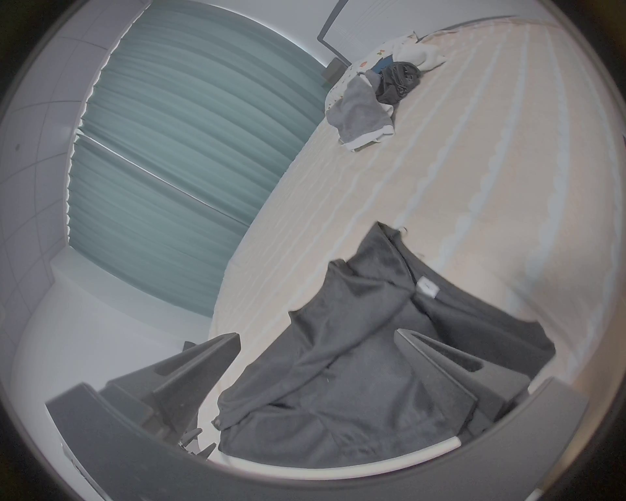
**Question:** What's the camera's distance to the surface at x=267, y=239?
**Answer:** 68.1 centimeters

**Question:** Checking: how far is the surface at x=302, y=152 from the surface at x=395, y=360?
**Answer:** 121.7 centimeters

**Question:** quick check: the surface at x=347, y=252 or the surface at x=319, y=106 closer to cam?
**Answer:** the surface at x=347, y=252

